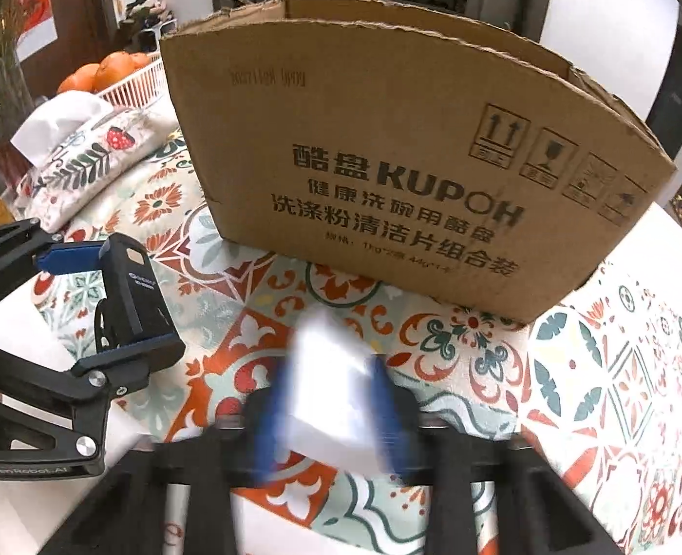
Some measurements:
Q1. Say the depth of the flat white rectangular card @ [324, 380].
(1) 9 cm (2) 16 cm
A1. (1) 9 cm

Q2. Say the depth of the spot at pixel [217, 85].
(1) 19 cm (2) 10 cm
A2. (2) 10 cm

Q3. Say the depth of the spot at pixel [523, 190].
(1) 7 cm (2) 10 cm (3) 23 cm (4) 16 cm
A3. (2) 10 cm

Q4. Say the depth of the spot at pixel [284, 459].
(1) 8 cm (2) 22 cm (3) 13 cm (4) 5 cm
A4. (3) 13 cm

Q5. Say the depth of the spot at pixel [381, 280].
(1) 19 cm (2) 43 cm (3) 29 cm (4) 65 cm
A5. (1) 19 cm

Q6. Say the depth of the spot at pixel [333, 260].
(1) 5 cm (2) 10 cm (3) 19 cm
A6. (3) 19 cm

Q7. I need to know if the spot at pixel [276, 32] is closer than 5.4 cm to the camera.
(1) Yes (2) No
A7. (2) No

Q8. Does the spot at pixel [306, 421] fall at a range of less than 20 cm from the camera?
(1) No (2) Yes
A8. (2) Yes

